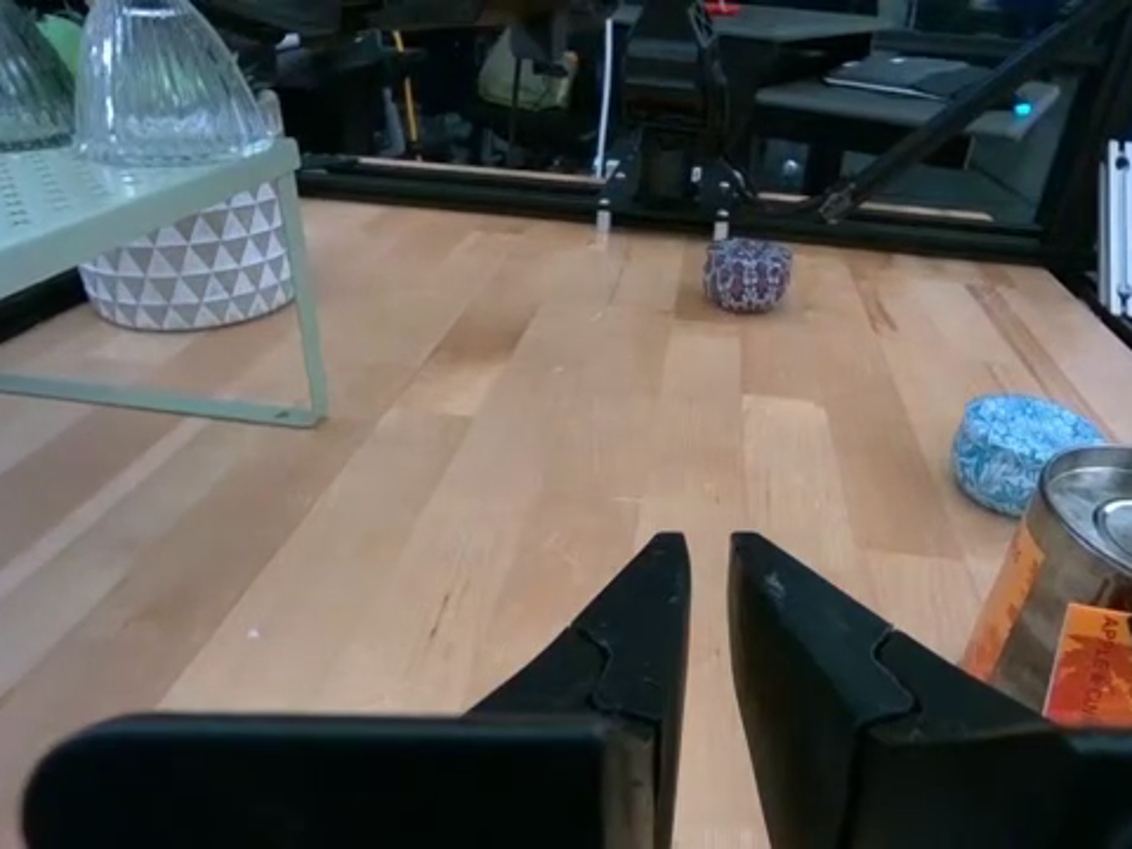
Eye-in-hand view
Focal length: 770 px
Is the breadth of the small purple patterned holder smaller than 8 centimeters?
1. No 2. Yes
2. Yes
